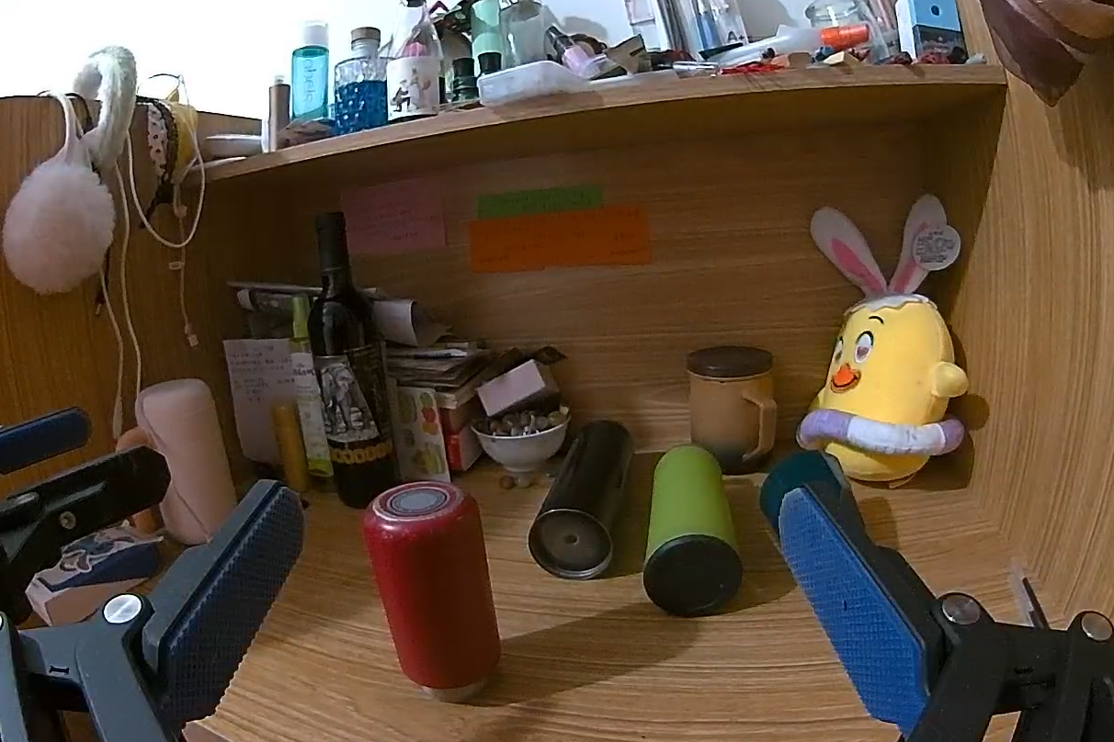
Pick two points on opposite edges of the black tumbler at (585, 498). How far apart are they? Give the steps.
Physical span ≈ 5.8 cm
Endpoints: (548, 491), (620, 506)
Apparent span = √((620 - 548)² + (506 - 491)²) = 74 px
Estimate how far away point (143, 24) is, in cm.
77.1
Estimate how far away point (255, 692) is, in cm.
27.3
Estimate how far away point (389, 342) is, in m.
0.612
